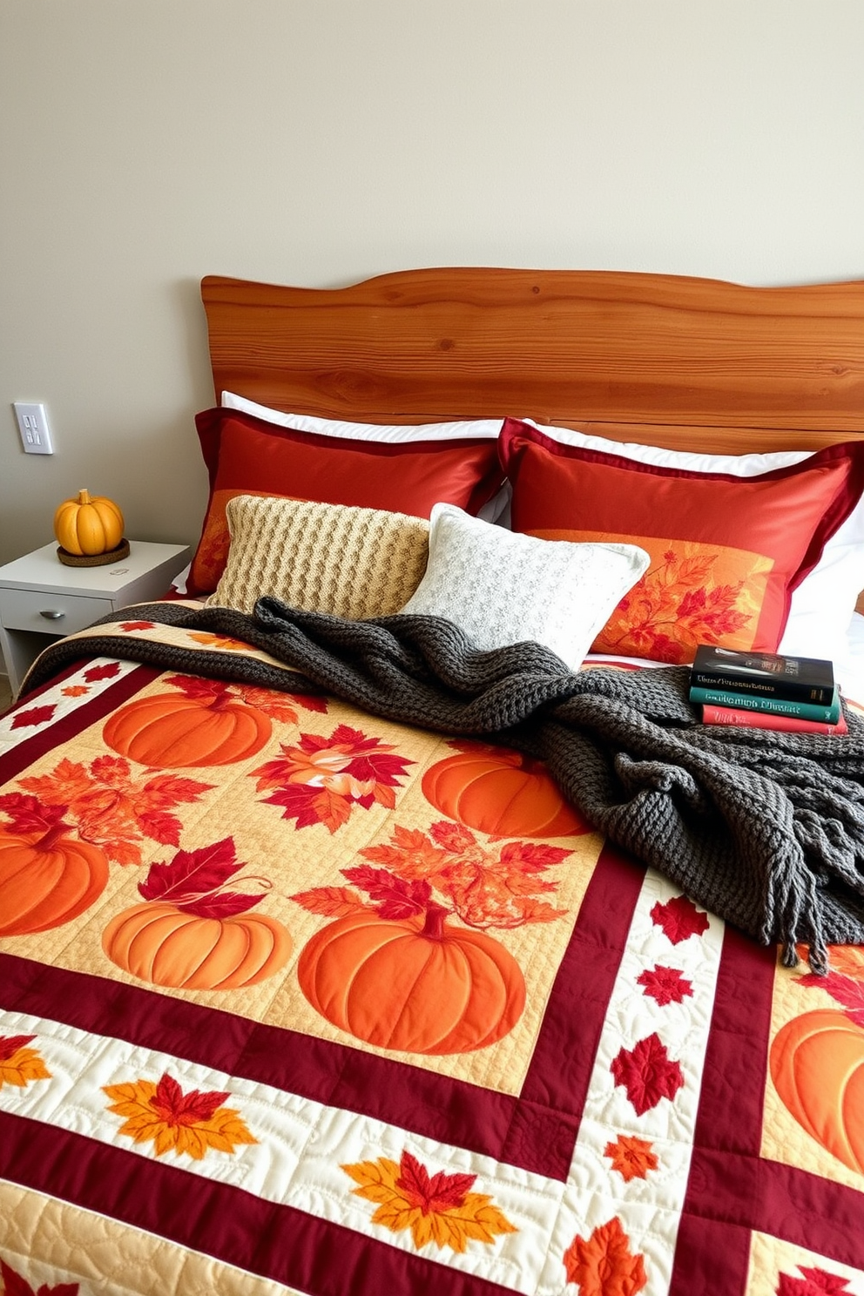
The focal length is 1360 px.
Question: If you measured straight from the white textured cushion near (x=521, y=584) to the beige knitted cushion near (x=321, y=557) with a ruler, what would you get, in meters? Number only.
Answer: 0.5

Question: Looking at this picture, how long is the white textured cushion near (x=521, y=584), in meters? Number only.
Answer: 0.4

